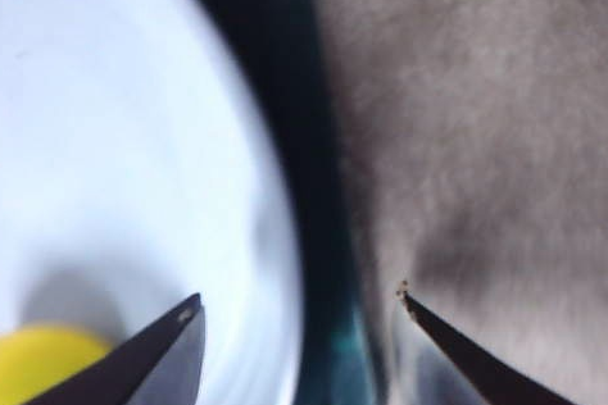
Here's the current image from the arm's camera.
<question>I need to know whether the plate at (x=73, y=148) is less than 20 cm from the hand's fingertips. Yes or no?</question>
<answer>Yes.</answer>
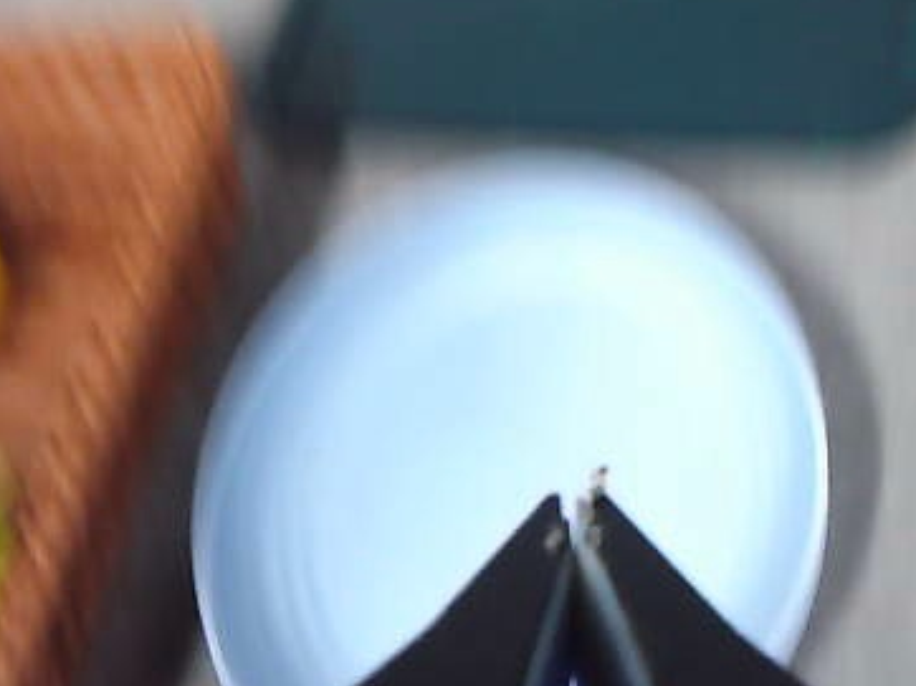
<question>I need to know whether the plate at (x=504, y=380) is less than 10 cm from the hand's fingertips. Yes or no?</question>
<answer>No.</answer>
